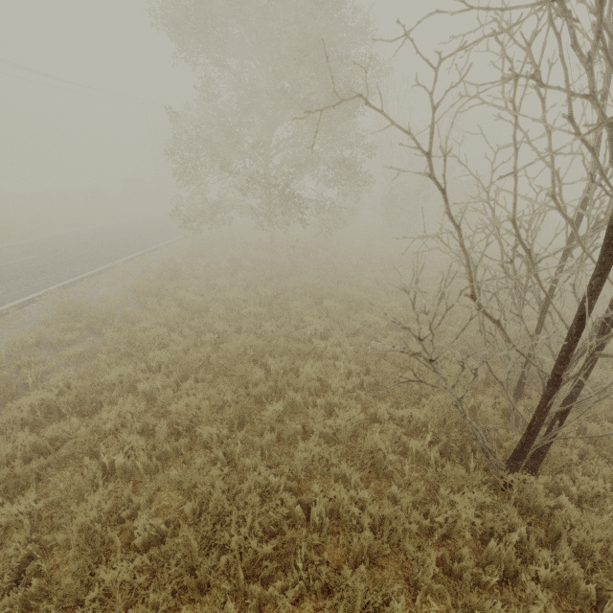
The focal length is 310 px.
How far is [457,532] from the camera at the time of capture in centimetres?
388

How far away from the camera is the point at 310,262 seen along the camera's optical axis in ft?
46.8

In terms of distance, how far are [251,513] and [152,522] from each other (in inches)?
45.4

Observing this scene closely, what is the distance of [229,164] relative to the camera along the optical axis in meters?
14.1

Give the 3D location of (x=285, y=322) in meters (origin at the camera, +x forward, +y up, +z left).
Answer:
(8.70, -0.45, 0.58)

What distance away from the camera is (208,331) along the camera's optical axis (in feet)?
26.9

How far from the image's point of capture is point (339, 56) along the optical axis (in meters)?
11.3

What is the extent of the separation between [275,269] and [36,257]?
10.7 metres

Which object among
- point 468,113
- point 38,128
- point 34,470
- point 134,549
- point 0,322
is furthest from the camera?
point 38,128

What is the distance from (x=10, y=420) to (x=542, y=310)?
347 inches

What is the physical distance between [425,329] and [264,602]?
21.2 ft

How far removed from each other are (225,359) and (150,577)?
3676 millimetres

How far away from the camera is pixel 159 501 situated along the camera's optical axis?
13.5 feet

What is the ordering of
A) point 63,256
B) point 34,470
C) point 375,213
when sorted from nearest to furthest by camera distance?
1. point 34,470
2. point 63,256
3. point 375,213

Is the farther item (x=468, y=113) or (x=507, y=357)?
(x=468, y=113)

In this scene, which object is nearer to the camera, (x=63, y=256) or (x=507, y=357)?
(x=507, y=357)

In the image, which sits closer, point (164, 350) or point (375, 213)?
point (164, 350)

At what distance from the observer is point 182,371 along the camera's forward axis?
6203mm

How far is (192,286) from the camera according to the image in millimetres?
11078

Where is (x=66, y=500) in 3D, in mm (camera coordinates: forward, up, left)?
(4090, -2588, 3202)

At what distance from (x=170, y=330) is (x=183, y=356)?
2005 mm
